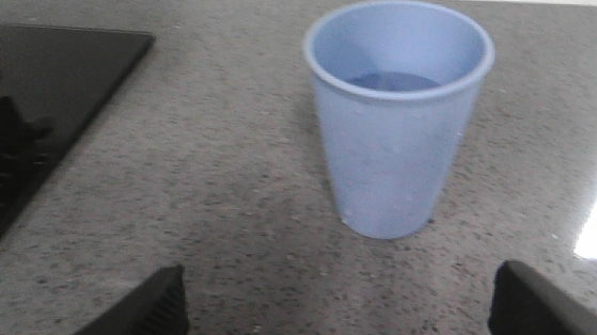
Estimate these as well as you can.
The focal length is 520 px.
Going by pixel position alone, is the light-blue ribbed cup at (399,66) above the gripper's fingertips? Yes.
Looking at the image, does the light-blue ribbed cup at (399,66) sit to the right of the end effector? Yes
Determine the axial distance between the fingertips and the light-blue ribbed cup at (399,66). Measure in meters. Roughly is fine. Approximately 0.18 m.
